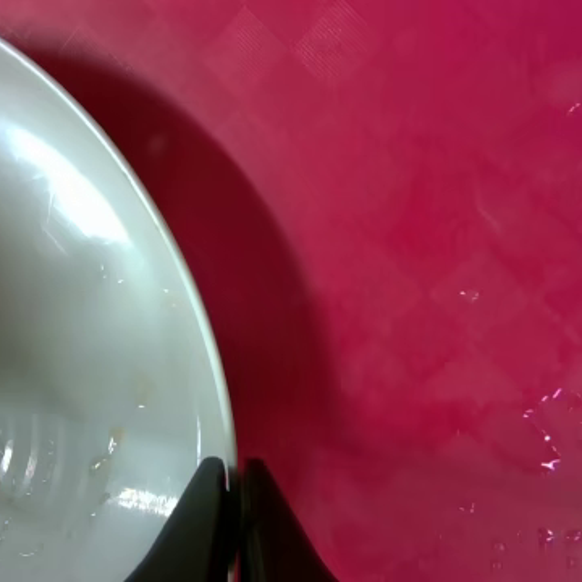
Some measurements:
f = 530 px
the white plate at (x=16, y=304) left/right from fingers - left 1.9 in
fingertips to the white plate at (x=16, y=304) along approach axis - 1.3 in
